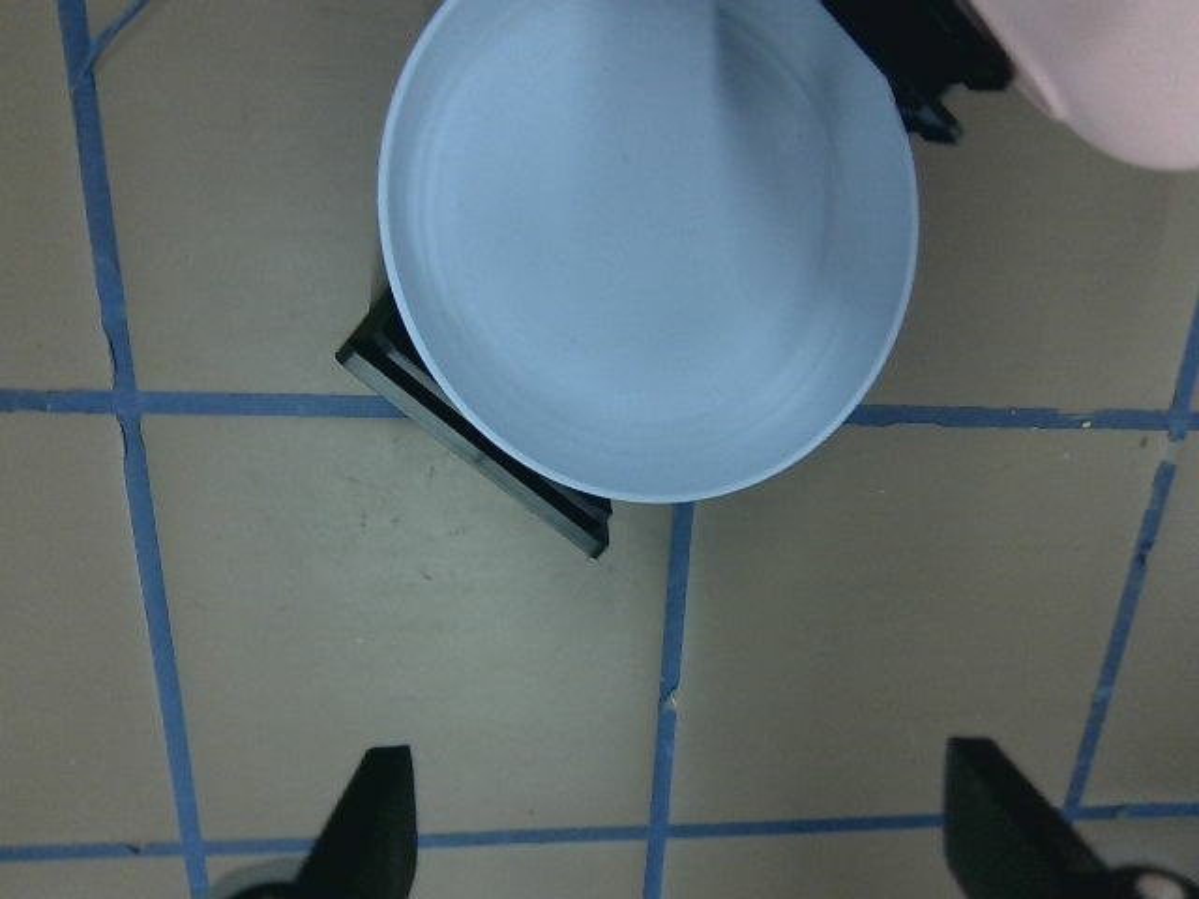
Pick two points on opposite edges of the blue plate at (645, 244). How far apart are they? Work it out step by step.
True size ≈ 18.5 cm
Edges: (386, 279), (913, 279)
Apparent size = 913 − 386 = 527 px
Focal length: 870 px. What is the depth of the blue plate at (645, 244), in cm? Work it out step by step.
Depth = focal length × true size / apparent size = 870 × 18.5 / 527 = 30.5 cm
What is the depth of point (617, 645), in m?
0.402
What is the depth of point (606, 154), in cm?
32.1
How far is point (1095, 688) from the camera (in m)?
0.452
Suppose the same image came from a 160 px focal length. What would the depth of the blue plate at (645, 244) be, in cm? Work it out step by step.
Depth = focal length × true size / apparent size = 160 × 18.5 / 527 = 5.6 cm
